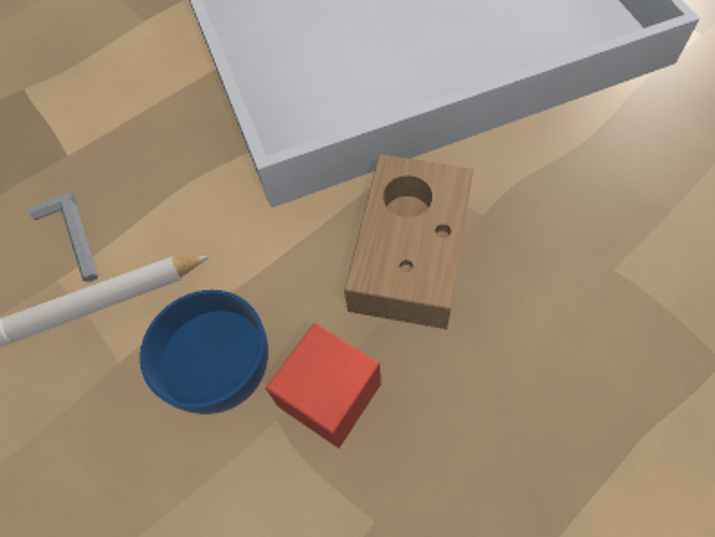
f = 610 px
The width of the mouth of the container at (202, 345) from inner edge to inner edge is 0.044 metres.
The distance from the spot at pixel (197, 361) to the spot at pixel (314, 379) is 0.058 metres.
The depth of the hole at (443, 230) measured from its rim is 0.006 metres.
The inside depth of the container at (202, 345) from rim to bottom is 0.016 metres.
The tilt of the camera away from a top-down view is 26°.
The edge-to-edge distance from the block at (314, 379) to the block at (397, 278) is 0.019 metres.
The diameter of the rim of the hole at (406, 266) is 0.006 metres.
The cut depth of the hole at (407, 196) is 0.017 metres.
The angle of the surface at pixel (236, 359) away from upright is 90°.
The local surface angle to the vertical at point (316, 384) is 90°.
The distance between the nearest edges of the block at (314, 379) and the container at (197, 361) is 0.009 metres.
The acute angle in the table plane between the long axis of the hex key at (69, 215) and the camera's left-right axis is 64°.
